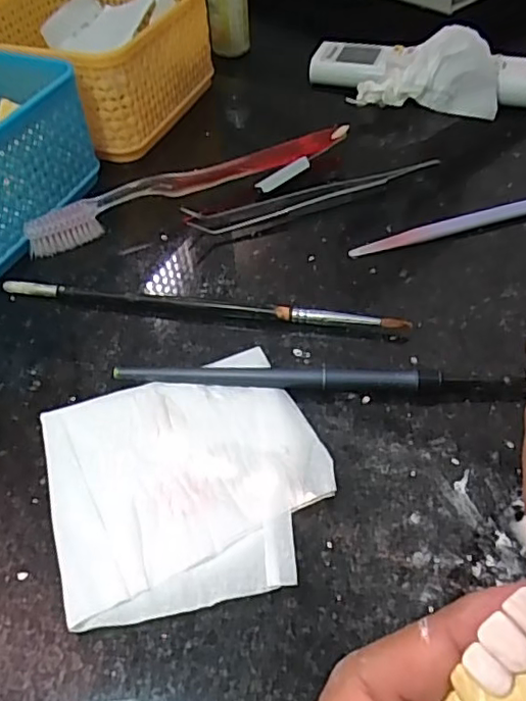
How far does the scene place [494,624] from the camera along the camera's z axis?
11.9cm

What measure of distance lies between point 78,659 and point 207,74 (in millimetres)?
372

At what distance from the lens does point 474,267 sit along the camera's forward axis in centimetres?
28.8

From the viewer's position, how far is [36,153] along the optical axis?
300 millimetres

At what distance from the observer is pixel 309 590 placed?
0.192 m

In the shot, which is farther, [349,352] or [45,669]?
[349,352]

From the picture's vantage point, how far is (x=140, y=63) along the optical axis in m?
0.340

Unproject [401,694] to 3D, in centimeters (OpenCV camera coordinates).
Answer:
(2.8, 6.9, 12.2)

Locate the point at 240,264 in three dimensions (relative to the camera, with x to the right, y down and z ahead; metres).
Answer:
(-0.011, -0.042, 0.298)

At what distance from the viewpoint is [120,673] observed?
0.178 metres

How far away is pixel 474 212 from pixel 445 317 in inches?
2.96

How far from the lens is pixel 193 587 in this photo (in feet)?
0.618

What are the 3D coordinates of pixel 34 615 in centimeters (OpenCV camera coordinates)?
(-7.1, 8.3, 19.0)

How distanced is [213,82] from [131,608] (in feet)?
1.233

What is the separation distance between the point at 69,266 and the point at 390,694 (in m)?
0.248

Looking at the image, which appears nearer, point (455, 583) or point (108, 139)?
point (455, 583)

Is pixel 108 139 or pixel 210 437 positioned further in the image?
pixel 108 139

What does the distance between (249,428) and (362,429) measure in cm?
4.3

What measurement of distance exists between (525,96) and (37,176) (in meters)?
0.334

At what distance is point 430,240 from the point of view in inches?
11.86

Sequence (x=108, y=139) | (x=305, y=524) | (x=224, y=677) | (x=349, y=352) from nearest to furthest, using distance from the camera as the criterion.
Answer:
1. (x=224, y=677)
2. (x=305, y=524)
3. (x=349, y=352)
4. (x=108, y=139)

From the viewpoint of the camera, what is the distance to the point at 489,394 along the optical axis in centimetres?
23.8

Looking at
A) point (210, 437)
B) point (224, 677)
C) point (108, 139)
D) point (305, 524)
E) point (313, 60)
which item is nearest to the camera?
point (224, 677)
